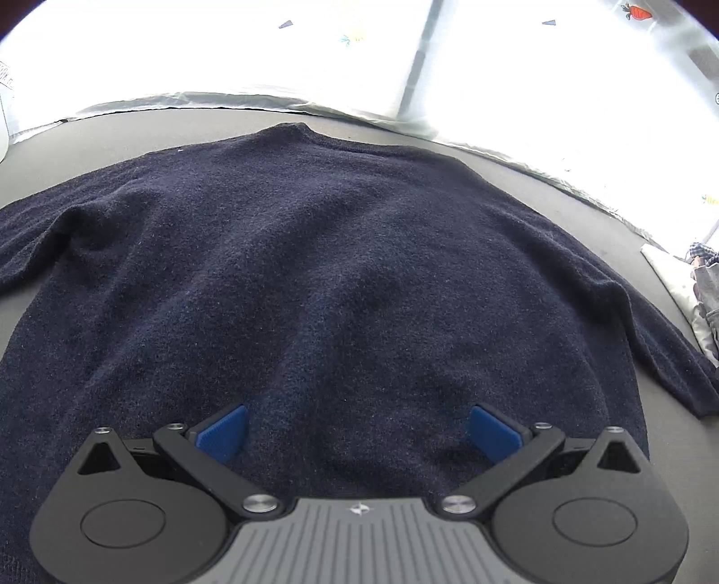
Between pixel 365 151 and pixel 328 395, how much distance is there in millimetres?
326

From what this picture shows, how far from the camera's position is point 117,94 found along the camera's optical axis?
405 mm

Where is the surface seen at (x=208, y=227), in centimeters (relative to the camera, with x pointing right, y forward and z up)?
(-10.8, 21.9, 7.1)

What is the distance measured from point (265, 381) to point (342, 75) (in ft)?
1.66

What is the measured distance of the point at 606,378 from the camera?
0.755ft

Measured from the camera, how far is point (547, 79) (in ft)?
1.22

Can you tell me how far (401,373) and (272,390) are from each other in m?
0.08

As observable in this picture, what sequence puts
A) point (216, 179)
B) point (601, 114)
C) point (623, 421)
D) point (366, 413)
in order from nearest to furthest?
point (366, 413) < point (623, 421) < point (216, 179) < point (601, 114)

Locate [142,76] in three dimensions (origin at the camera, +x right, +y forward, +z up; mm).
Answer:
(-407, 396, 471)

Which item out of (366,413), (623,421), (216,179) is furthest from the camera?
(216,179)

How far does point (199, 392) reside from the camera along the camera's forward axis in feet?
0.50

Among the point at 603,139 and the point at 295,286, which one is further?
the point at 603,139

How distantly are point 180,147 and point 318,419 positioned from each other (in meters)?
0.35

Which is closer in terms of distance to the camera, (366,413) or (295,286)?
(366,413)

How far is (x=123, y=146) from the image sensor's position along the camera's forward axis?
327mm

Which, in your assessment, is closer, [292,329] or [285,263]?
[292,329]

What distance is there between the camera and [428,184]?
1.167 ft

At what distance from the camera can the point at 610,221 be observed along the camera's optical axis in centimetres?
51.2

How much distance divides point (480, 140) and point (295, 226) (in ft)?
1.44

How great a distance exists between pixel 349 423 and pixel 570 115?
62.0 cm

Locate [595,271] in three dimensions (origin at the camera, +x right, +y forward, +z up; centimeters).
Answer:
(24.1, 27.8, 5.6)

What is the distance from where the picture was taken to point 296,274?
0.21m

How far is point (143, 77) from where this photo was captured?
398mm
